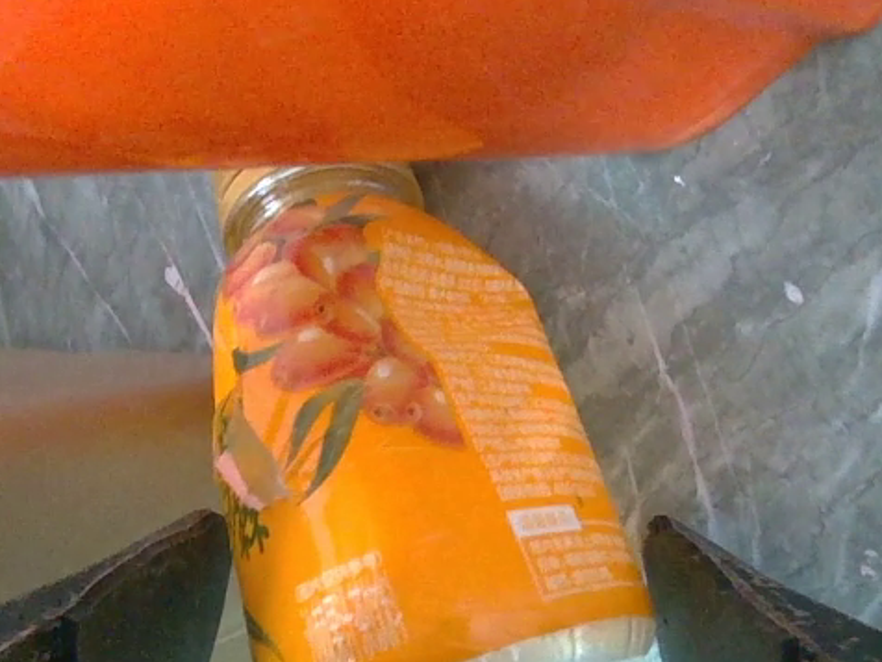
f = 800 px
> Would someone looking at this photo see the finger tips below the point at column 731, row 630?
No.
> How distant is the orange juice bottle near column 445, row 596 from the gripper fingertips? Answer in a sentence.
That's about 3.9 cm.
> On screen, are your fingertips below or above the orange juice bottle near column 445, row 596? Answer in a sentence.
The fingertips appear above the orange juice bottle near column 445, row 596 in the picture.
